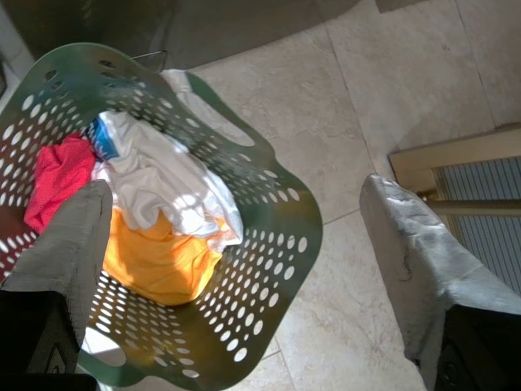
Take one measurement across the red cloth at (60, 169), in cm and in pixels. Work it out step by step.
True span ~ 12.4 cm
Edge pixels: (28, 204), (87, 140)
Span in pixels = sqrt((87 - 28)**2 + (204 - 140)**2) = 87 px
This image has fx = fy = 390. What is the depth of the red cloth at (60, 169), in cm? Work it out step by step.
Distance from the camera = focal length * true span / span in pixels = 390 * 12.4 / 87 = 55.6 cm
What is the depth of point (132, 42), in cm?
52.7
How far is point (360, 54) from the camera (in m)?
0.804
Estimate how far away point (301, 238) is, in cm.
49.1
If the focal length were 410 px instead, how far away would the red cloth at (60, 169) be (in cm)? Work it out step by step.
Distance from the camera = focal length * true span / span in pixels = 410 * 12.4 / 87 = 58.4 cm
